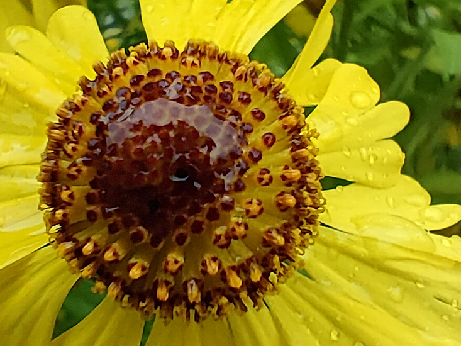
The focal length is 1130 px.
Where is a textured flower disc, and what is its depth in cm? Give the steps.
Position in the image: (182, 180)
Edges: (59, 119), (311, 243)
Span in the image = √((311 - 59)² + (243 - 119)²) = 281 px
Actual span ≈ 1.9 cm
Distance = focal length · actual span / span in the image = 1130 · 1.9 / 281 = 7.6 cm
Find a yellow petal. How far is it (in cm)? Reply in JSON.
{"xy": [406, 277], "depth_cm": 7.9}
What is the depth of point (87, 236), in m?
0.076
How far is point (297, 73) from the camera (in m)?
0.081
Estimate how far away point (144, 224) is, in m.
0.074
